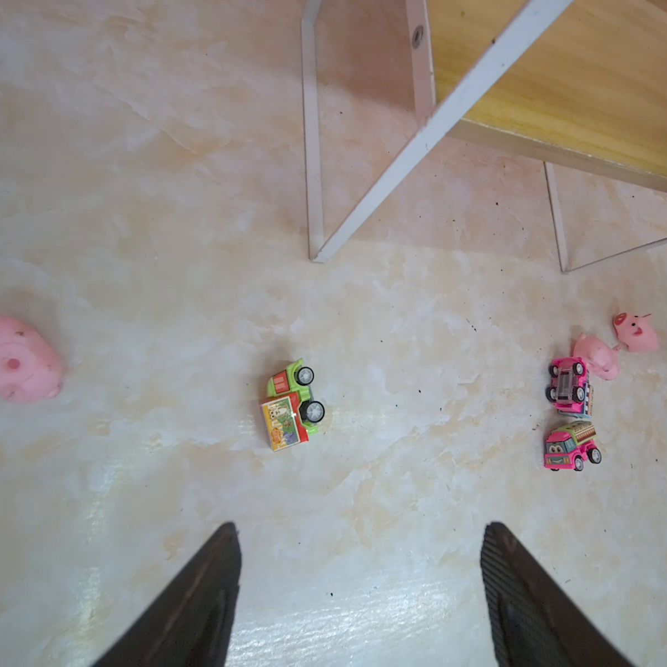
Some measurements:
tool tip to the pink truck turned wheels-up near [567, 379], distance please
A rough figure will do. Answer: Right now, the pink truck turned wheels-up near [567, 379] is 323 millimeters from the gripper tips.
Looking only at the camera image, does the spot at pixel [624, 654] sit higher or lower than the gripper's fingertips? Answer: The spot at pixel [624, 654] is lower in the camera image.
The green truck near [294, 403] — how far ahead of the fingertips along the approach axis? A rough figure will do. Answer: The approach-axis offset between the TCP and the green truck near [294, 403] is 129 millimeters.
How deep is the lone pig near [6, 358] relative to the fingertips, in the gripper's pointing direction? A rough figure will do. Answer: To be level with the lone pig near [6, 358], the gripper must still advance 96 millimeters.
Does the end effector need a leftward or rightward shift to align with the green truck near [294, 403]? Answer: To center on the green truck near [294, 403], the arm must translate left.
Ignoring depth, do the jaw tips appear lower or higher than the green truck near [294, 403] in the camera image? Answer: In the camera image, the jaw tips appear lower than the green truck near [294, 403].
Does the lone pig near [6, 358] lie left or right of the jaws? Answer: The side of the gripper that the lone pig near [6, 358] is on is the left.
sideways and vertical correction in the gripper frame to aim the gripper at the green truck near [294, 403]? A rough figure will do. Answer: In gripper coordinates, pointing the fingers straight at the green truck near [294, 403] calls for a shift of 44 millimeters left and 60 millimeters down.
